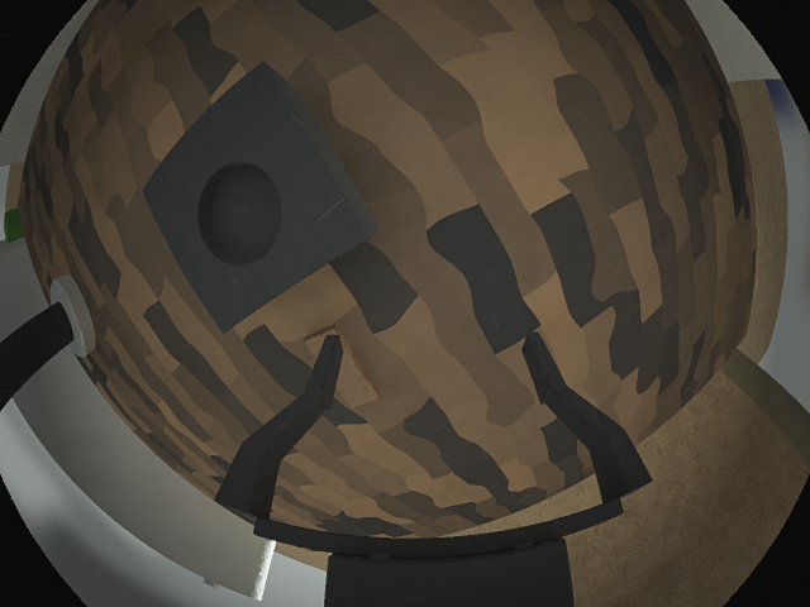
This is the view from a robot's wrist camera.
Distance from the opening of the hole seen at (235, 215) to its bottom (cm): 0.9
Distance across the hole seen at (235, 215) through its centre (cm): 3.9
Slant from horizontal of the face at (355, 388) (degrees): 0
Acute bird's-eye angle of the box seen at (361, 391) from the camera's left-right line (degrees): 65
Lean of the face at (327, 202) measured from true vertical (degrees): 90
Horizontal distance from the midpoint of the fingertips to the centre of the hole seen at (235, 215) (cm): 9.4
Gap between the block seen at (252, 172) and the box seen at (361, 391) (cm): 3.0
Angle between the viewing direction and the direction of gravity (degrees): 23
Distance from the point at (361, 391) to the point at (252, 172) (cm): 12.4
